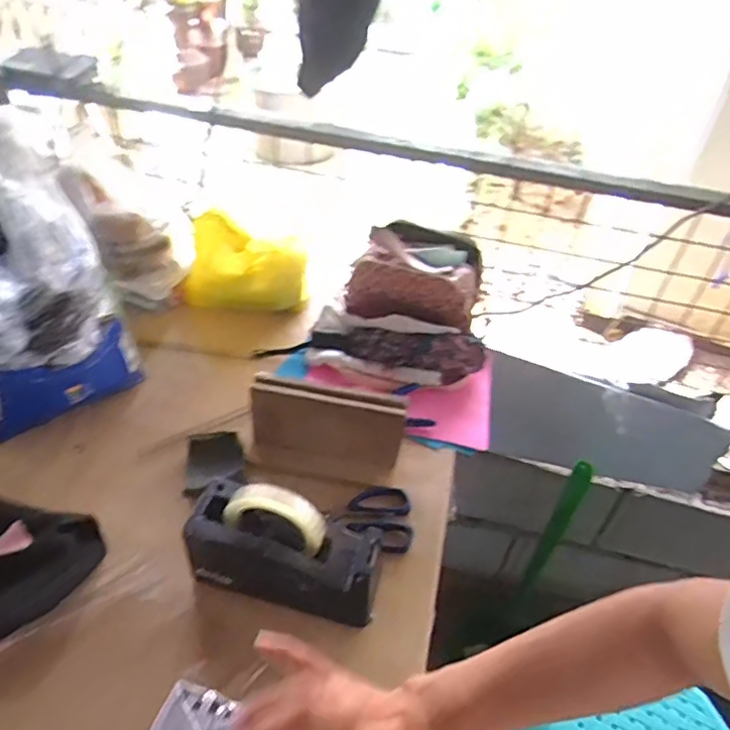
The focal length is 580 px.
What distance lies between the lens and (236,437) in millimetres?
784

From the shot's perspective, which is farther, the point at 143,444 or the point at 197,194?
the point at 197,194

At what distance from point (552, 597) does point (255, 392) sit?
1.248 metres

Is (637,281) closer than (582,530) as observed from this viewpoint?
Yes

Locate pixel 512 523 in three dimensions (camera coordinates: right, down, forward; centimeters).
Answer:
(37.0, 39.8, 145.3)

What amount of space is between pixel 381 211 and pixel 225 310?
33.7 centimetres

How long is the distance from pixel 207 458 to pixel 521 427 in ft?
2.426

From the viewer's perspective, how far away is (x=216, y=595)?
63.2cm

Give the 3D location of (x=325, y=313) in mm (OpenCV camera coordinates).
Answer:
(-68, -89, 991)

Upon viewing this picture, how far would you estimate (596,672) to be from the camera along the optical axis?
40.5 centimetres

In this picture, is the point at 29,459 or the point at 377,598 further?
the point at 29,459

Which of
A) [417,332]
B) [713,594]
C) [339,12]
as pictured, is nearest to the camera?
[713,594]

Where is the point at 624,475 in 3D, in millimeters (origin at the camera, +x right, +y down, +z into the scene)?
(576, 245, 1287)

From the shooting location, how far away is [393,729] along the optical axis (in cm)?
38.0

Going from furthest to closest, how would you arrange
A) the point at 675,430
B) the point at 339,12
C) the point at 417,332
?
the point at 339,12 > the point at 675,430 > the point at 417,332

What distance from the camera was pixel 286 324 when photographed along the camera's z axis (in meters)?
1.074

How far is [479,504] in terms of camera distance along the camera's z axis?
1.438m

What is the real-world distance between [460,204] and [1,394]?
30.70 inches

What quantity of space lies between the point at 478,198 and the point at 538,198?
11.5 cm

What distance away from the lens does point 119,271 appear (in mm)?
977

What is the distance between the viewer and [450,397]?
0.918 metres

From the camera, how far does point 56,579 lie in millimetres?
624

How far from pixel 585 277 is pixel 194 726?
0.994 meters
